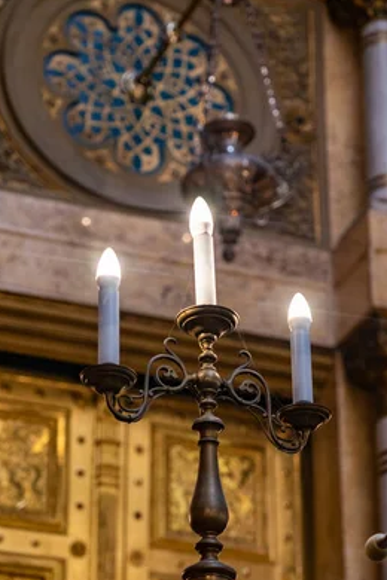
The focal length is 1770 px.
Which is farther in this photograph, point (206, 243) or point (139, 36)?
point (139, 36)

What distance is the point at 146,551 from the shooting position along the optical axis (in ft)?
25.5

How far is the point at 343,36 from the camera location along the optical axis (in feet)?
29.3

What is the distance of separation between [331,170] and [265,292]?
2.87ft

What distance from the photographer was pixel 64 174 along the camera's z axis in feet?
26.2

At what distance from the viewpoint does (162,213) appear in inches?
317

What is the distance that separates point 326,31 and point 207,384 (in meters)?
4.96

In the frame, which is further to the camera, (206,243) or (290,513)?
(290,513)

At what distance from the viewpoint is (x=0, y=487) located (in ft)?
25.1

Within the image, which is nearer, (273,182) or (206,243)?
(206,243)

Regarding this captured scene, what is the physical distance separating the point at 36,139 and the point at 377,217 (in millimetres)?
1579

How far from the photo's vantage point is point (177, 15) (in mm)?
8673

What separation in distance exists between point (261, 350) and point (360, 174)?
3.85ft

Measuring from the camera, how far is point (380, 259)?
789 centimetres

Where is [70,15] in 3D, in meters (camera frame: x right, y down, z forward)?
(-0.59, -1.31, 8.46)

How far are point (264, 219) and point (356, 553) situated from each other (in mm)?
1610

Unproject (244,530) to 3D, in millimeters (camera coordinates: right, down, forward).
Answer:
(233, 1089, 8017)

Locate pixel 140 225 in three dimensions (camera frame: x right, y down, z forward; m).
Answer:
(-0.23, -0.29, 7.87)

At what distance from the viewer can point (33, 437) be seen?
7.81 metres

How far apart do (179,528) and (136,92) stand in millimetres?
2074

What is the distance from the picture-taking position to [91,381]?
410 cm
